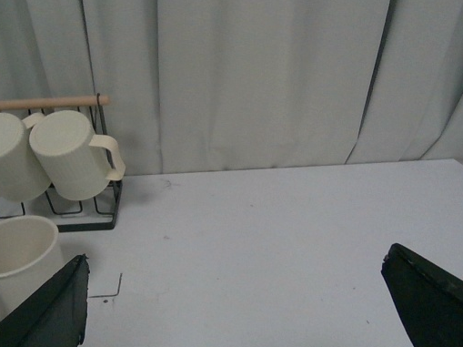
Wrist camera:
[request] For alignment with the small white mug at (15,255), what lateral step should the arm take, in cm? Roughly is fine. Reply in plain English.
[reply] My estimate is 22 centimetres to the left.
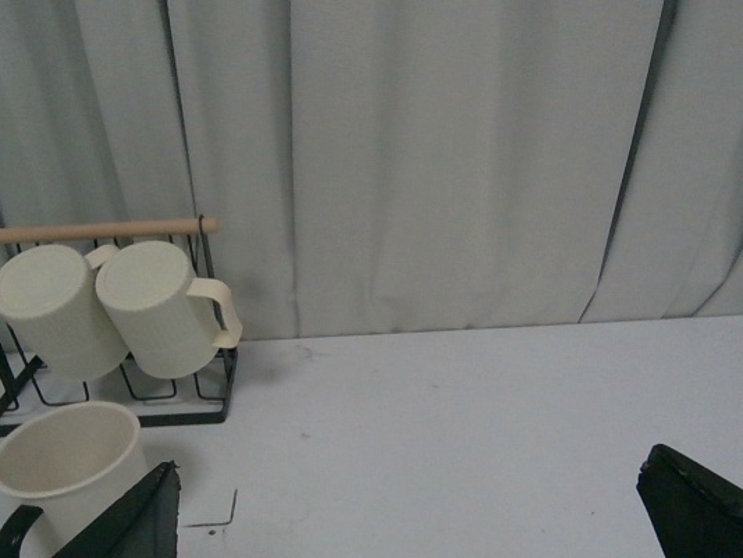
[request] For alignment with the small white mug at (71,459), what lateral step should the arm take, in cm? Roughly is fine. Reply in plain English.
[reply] My estimate is 21 centimetres to the left.
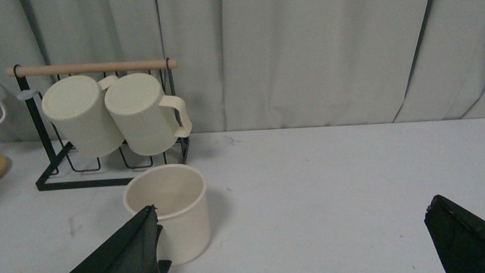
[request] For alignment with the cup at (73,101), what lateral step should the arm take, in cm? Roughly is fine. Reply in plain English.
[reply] My estimate is 24 centimetres to the left.
